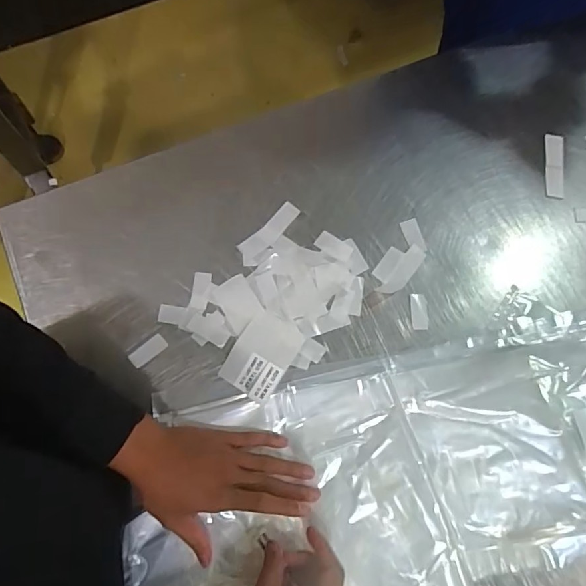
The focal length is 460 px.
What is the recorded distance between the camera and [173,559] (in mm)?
450

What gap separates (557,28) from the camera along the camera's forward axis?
0.608 m

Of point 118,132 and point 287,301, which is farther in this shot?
point 118,132

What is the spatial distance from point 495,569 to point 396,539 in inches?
4.10

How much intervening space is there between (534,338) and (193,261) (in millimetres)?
401

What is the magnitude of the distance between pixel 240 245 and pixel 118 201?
0.164 metres

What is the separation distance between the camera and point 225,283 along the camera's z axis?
52.6cm

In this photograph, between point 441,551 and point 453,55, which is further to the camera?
point 453,55

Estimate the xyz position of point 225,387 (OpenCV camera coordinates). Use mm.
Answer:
(-73, 103, 496)

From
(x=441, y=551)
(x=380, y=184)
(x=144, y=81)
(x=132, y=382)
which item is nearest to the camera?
(x=441, y=551)

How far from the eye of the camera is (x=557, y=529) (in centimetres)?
44.3

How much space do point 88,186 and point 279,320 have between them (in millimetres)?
288

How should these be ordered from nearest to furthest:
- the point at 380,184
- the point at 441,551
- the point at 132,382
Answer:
1. the point at 441,551
2. the point at 132,382
3. the point at 380,184

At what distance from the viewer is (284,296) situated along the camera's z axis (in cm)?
52.7

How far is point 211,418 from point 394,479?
0.640 feet

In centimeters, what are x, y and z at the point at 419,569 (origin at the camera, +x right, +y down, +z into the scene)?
(12.0, 26.2, 43.5)

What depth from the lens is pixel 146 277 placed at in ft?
1.715

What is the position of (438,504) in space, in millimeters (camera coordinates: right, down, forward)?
(143, 207, 448)

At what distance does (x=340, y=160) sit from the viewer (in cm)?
57.3

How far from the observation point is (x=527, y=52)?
61.4 centimetres

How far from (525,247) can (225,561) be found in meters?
0.483

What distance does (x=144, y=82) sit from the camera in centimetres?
152.0

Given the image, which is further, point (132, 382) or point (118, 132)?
point (118, 132)
